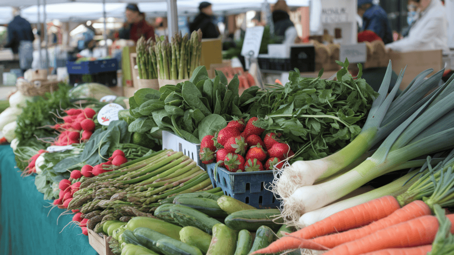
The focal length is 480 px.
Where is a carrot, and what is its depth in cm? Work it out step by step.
Pixel: (376, 225)
Opposite edges: (301, 247), (428, 206)
Size in pixels = sqrt((428 - 301)^2 + (247 - 206)^2) = 133 px
Real size: about 19.7 cm
Depth = focal length * real size / size in pixels = 480 * 19.7 / 133 = 71.1 cm
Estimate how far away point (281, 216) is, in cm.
77.5
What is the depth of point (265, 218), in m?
0.774
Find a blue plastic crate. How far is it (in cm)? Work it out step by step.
Pixel: (245, 186)
Opposite edges: (206, 170), (280, 201)
Size in pixels = sqrt((280 - 206)^2 + (201 - 170)^2) = 80 px
Real size: about 13.9 cm
Depth = focal length * real size / size in pixels = 480 * 13.9 / 80 = 83.4 cm
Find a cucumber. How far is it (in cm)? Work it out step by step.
Pixel: (254, 219)
Opposite edges: (224, 221), (282, 218)
Size in pixels = sqrt((282 - 224)^2 + (221 - 218)^2) = 58 px
Real size: about 9.2 cm
Depth = focal length * real size / size in pixels = 480 * 9.2 / 58 = 76.1 cm
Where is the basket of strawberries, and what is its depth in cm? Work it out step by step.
Pixel: (244, 161)
Opposite edges: (219, 130), (279, 204)
Size in pixels = sqrt((279 - 219)^2 + (204 - 130)^2) = 95 px
Real size: about 16.7 cm
Depth = focal length * real size / size in pixels = 480 * 16.7 / 95 = 84.4 cm
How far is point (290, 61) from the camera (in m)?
2.109
